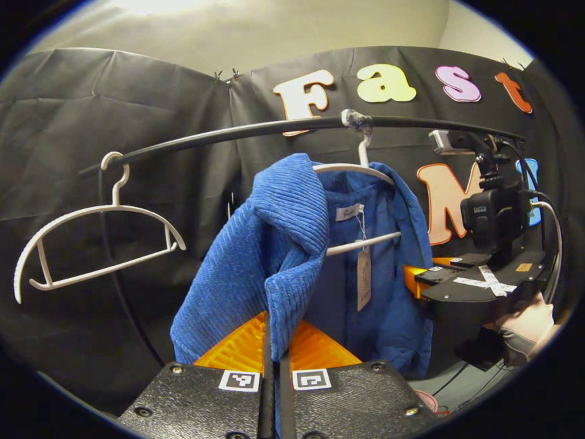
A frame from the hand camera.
[INFO] camera-nearest of the point at x=307, y=97 and the point at x=233, y=339: The point at x=233, y=339.
[INFO] the point at x=298, y=214 distance from lens: 12.6 cm.
[INFO] estimated depth of the point at x=394, y=90: 62.7 cm.
[INFO] distance from camera to the point at x=162, y=147: 22.9 cm.
[INFO] farther target (the point at x=158, y=195, the point at x=362, y=167): The point at x=158, y=195.
